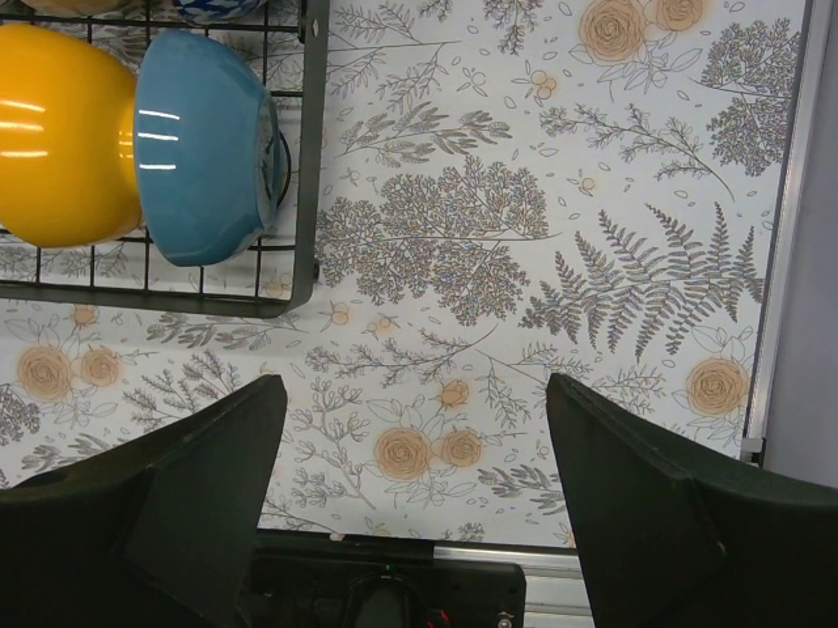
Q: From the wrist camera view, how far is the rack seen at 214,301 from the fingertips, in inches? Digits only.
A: 8.5
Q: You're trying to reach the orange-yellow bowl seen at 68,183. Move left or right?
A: left
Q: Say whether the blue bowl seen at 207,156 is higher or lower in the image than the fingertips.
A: higher
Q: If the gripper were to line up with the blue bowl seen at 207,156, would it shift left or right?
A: left
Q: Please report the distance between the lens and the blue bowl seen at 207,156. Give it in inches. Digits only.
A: 8.9
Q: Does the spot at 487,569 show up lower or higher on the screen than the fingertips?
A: lower
